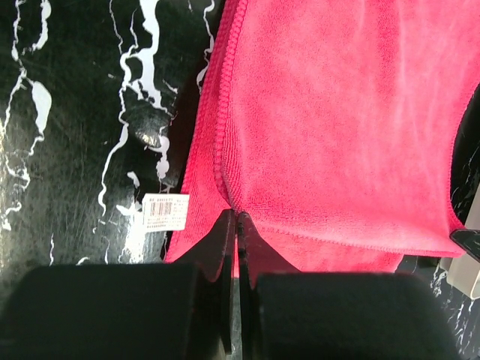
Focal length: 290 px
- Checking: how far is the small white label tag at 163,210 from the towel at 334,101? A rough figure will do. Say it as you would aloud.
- Fifteen centimetres.
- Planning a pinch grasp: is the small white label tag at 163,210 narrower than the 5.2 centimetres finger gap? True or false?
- True.
